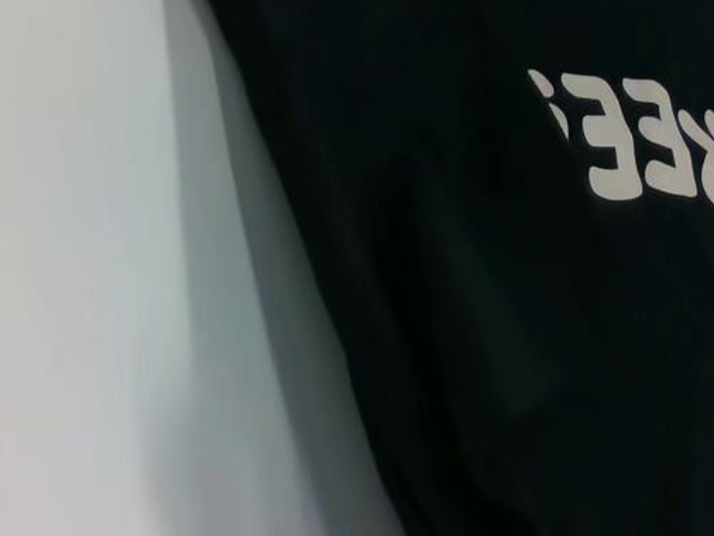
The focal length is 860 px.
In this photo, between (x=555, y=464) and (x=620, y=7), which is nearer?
(x=555, y=464)

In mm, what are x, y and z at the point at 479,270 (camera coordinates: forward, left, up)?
(249, -35, -1)

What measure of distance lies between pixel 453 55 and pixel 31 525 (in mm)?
203

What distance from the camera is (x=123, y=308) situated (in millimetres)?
201

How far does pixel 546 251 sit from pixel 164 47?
0.135 m

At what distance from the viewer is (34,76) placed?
20.9 cm

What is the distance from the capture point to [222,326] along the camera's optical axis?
21.4cm

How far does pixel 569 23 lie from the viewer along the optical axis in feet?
1.149

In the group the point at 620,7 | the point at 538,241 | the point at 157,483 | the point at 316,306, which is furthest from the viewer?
the point at 620,7

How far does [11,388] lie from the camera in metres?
0.181

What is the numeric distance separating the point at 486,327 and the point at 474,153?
7.0 centimetres

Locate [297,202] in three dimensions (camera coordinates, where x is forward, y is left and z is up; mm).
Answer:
(235, 16, 18)

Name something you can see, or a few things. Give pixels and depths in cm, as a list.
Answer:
- shirt [505,351]: 24.2 cm

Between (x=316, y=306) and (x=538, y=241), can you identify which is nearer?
(x=316, y=306)

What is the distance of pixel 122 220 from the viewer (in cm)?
20.9

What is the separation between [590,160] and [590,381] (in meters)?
0.093

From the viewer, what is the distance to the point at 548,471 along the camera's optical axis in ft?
0.810

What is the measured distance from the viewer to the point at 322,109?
252mm
